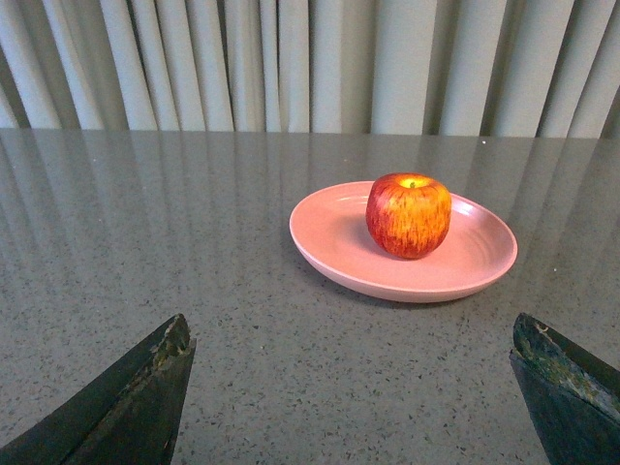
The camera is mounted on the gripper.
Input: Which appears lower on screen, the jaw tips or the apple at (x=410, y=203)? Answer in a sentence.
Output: In the image, the jaw tips appear lower than the apple at (x=410, y=203).
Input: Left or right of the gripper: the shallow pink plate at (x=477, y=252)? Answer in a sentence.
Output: With respect to the fingers, the shallow pink plate at (x=477, y=252) is located on the right.
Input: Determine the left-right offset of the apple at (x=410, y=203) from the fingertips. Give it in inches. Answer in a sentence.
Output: Measured sideways from the fingers, the position of the apple at (x=410, y=203) is 3 inches to the right.
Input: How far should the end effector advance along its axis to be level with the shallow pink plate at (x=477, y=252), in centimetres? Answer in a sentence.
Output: To be level with the shallow pink plate at (x=477, y=252), the gripper must still advance 21 centimetres.
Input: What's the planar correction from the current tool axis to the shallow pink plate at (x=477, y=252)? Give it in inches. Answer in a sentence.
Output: Aligning the claw with the shallow pink plate at (x=477, y=252) in the gripper frame takes 5 inches to the right and 4 inches down.
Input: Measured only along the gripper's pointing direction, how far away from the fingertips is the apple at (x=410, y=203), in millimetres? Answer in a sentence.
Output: Measured along the approach axis, the fingertips are short of the apple at (x=410, y=203) by 197 millimetres.
